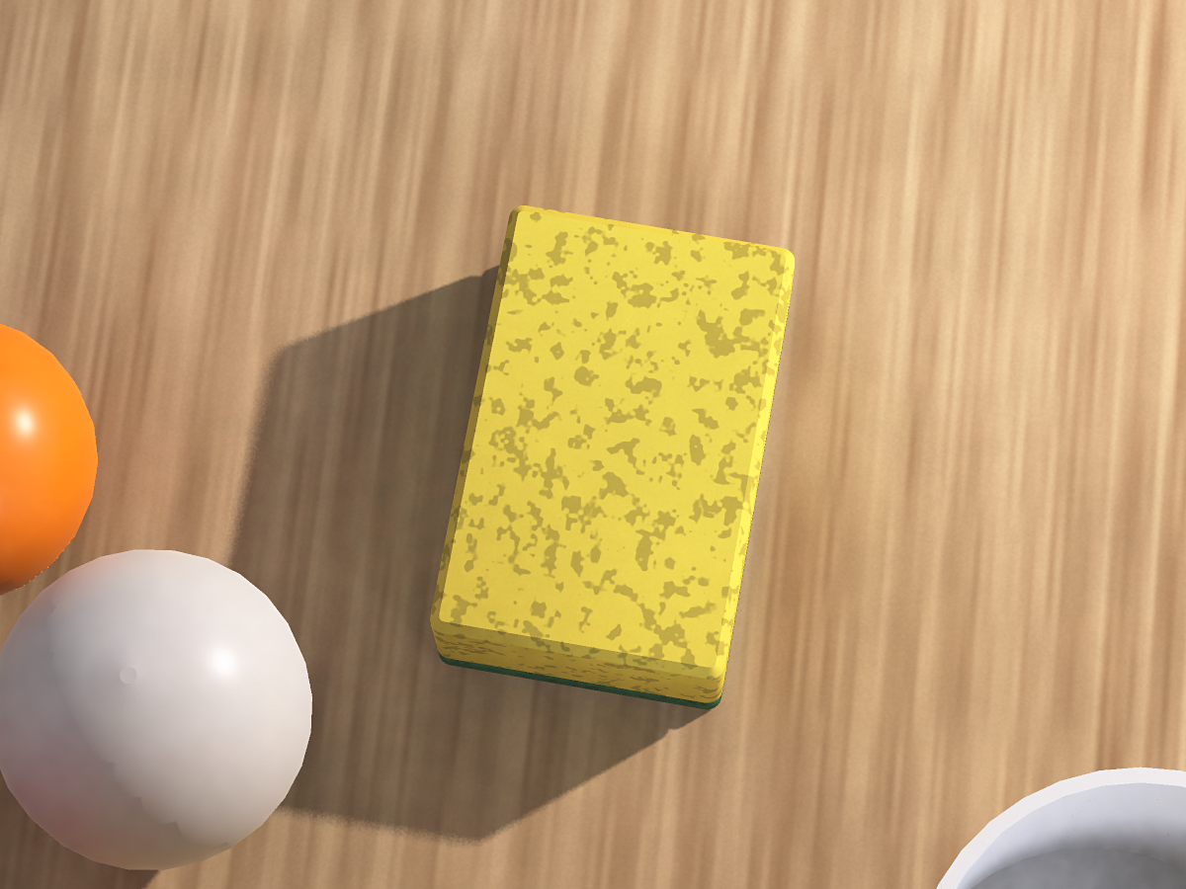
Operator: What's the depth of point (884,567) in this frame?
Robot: About 75.9 centimeters.
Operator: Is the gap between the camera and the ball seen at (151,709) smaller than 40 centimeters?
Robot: Nope.
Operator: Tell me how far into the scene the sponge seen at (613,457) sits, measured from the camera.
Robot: About 73.1 centimeters.
